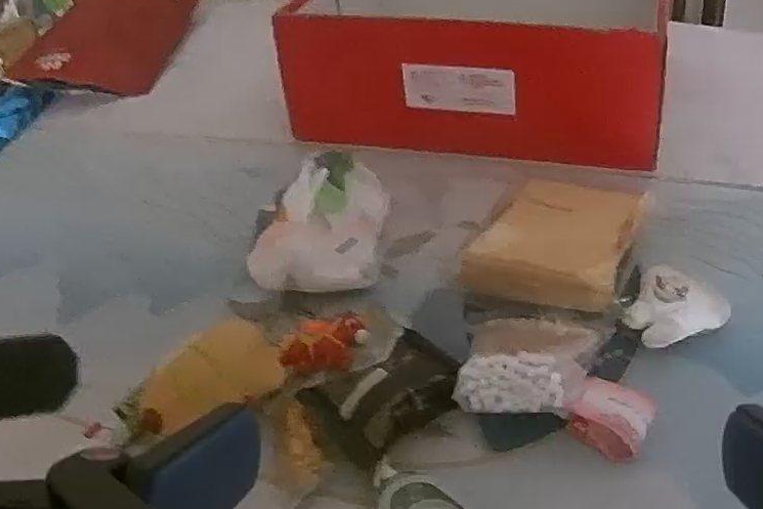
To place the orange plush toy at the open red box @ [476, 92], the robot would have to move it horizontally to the right in the image.
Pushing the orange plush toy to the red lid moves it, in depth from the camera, farther
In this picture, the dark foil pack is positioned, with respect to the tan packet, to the left.
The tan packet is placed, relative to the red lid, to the right in this shot.
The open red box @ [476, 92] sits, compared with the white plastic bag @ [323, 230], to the right in the photo.
